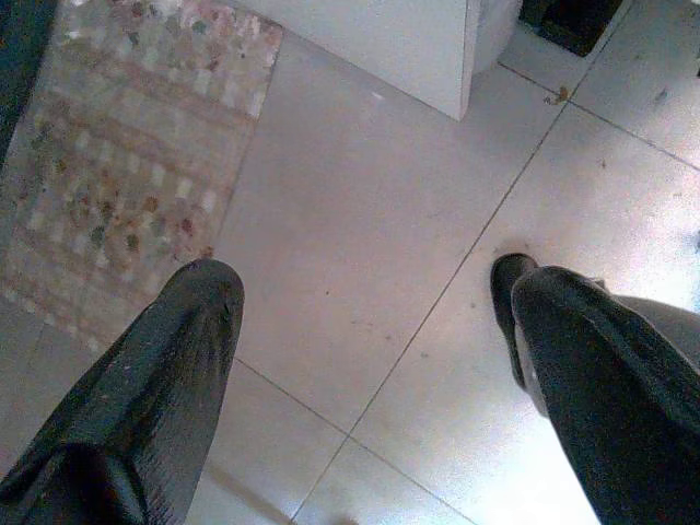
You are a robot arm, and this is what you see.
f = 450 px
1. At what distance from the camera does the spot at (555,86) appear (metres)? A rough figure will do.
Approx. 0.56 m
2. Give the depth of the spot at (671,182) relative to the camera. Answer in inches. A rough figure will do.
Approx. 22 in
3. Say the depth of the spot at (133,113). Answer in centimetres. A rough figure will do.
Approx. 72 cm
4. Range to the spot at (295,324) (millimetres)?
Approx. 690 mm
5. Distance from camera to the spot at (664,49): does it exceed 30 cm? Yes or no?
Yes
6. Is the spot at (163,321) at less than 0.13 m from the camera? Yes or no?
Yes
